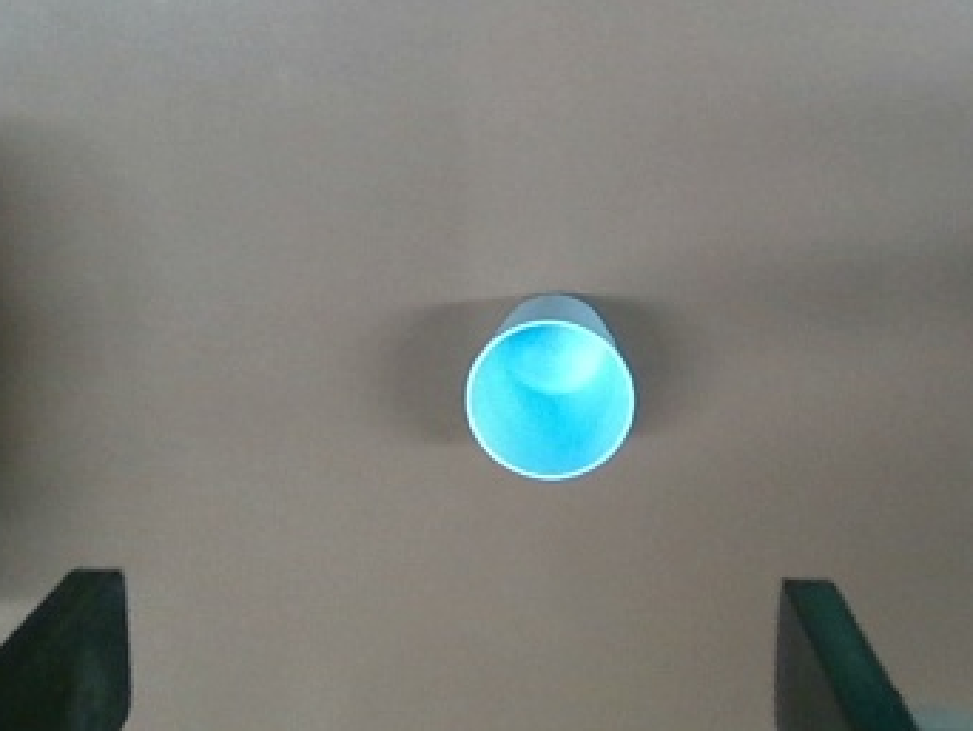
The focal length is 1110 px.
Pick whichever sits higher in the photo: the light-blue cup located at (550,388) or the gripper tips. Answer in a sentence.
The light-blue cup located at (550,388) is higher in the photo.
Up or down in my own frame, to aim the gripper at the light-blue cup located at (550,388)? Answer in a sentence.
It's down in the gripper's frame.
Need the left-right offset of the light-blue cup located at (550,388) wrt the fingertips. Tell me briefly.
23 mm to the right, roughly.
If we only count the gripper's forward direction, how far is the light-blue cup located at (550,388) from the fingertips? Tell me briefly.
411 mm along the approach axis.
